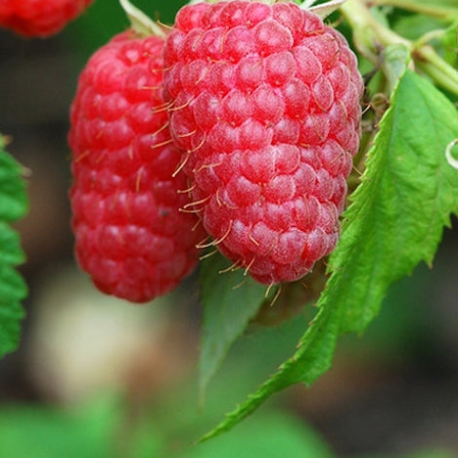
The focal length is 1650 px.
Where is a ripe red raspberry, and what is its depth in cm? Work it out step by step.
Location: (264, 129)
Edge pixels: (241, 0), (292, 280)
Size in pixels = √((292 - 241)² + (280 - 0)²) = 285 px
Physical size ≈ 2.6 cm
Distance = focal length · physical size / size in pixels = 1650 · 2.6 / 285 = 15.1 cm
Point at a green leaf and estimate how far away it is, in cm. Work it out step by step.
Location: (380, 229)
Edge pixels: (206, 437), (447, 100)
Size in pixels = √((447 - 206)² + (437 - 100)²) = 414 px
Physical size ≈ 4.3 cm
Distance = focal length · physical size / size in pixels = 1650 · 4.3 / 414 = 17.1 cm
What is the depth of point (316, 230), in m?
0.152
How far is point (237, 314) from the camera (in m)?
0.174
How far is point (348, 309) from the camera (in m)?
0.171
